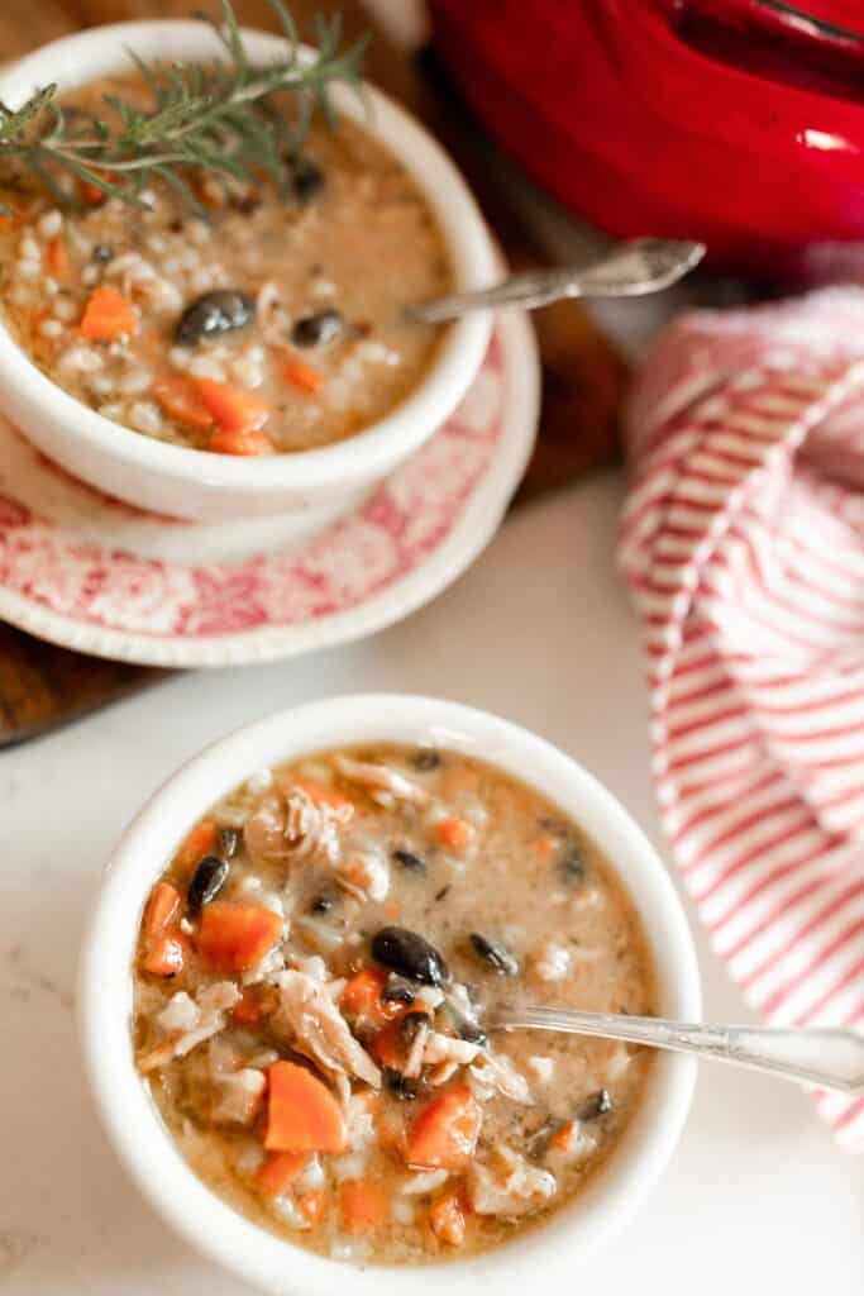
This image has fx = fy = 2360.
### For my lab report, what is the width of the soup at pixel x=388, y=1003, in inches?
4.3in.

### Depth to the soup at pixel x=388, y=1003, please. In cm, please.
48.7cm.

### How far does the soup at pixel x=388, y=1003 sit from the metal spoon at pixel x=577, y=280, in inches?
7.1in.

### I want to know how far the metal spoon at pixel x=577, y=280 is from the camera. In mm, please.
559mm.

